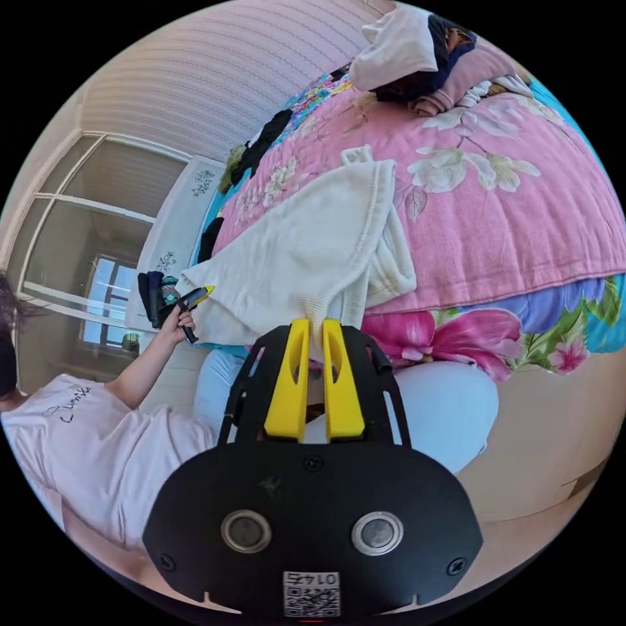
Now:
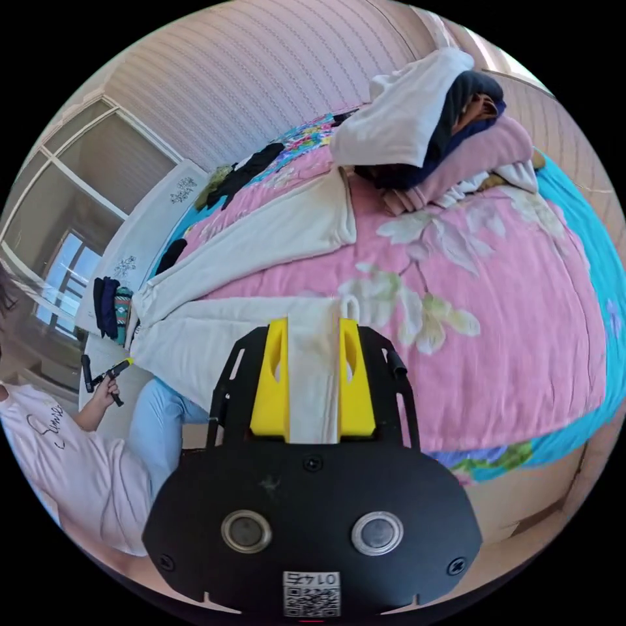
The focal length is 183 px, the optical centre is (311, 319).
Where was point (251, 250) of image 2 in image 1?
[301, 179]
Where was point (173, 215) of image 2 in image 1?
[200, 206]
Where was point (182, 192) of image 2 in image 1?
[202, 185]
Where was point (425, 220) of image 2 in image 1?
[458, 113]
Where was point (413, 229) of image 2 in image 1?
[453, 119]
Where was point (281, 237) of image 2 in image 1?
[330, 158]
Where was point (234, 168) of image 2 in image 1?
[248, 146]
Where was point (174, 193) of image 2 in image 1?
[194, 187]
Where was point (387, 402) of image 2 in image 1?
on the gripper
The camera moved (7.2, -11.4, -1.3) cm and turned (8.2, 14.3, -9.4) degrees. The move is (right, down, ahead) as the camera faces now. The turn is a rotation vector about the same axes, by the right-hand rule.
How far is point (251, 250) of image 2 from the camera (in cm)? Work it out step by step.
Match in image 1: (301, 179)
Lens distortion: too large to triangulate
Estimated depth ≈ 39.2 cm
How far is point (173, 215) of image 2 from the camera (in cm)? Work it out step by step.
Match in image 1: (200, 206)
Lens distortion: too large to triangulate
Estimated depth ≈ 130.5 cm
